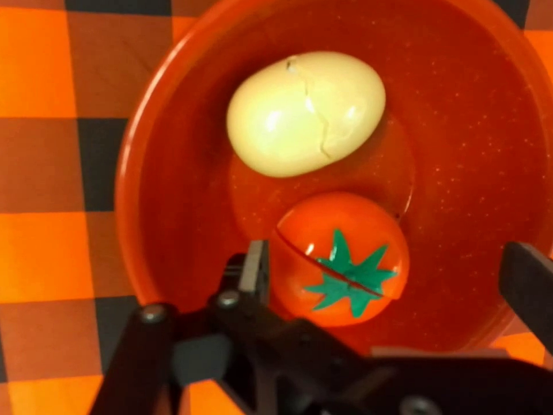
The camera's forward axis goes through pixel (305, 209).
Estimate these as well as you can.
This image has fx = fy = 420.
Give the position of the cracked-looking egg in the camera frame (x forward, y right, z up), in cm. -> (15.5, 0.1, 3.4)
